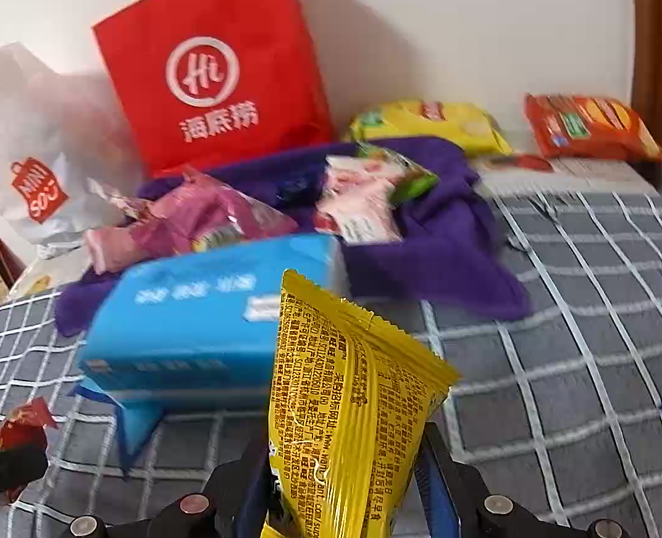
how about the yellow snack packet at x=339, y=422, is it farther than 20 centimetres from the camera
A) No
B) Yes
A
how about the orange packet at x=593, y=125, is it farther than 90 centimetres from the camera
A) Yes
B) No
B
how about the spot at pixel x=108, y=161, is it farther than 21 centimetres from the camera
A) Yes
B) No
A
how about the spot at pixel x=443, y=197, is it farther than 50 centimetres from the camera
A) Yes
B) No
B
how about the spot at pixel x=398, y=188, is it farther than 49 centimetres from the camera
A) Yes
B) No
B
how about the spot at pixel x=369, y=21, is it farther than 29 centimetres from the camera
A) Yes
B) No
A
